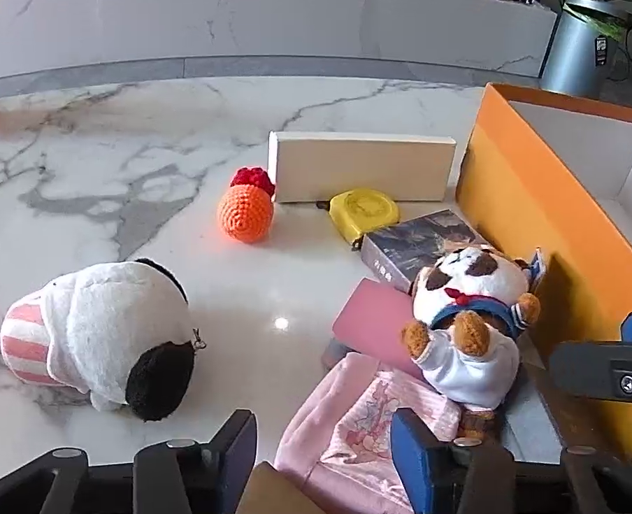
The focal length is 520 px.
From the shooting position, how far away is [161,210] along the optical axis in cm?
40.6

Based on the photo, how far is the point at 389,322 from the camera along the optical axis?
1.038ft

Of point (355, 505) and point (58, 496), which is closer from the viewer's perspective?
point (58, 496)

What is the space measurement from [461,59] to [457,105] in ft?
4.546

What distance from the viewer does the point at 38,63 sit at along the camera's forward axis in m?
1.513

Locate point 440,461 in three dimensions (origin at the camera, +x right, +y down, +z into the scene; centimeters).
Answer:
(2.6, 4.3, 10.3)

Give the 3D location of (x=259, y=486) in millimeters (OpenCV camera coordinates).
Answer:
(-25, 98, 208)

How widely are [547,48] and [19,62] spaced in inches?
77.54

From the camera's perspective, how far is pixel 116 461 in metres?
0.249

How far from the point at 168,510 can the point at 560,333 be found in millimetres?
301

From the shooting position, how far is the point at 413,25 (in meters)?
1.717

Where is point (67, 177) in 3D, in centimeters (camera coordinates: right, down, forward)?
(-22.4, -7.5, 43.2)

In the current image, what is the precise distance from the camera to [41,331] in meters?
0.238

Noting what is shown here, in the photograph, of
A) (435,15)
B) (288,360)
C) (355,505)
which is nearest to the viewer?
(355,505)

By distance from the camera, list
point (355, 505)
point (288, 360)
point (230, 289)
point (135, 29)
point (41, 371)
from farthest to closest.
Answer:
point (135, 29) > point (230, 289) > point (288, 360) > point (41, 371) > point (355, 505)

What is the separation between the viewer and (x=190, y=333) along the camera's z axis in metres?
0.268

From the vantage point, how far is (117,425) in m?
0.265

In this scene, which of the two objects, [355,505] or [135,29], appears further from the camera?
[135,29]

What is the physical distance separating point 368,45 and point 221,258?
158.5cm

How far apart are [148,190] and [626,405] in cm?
38.8

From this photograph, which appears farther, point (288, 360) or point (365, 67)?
point (365, 67)

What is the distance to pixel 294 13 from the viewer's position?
1618mm

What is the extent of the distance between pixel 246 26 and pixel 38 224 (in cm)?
143.9
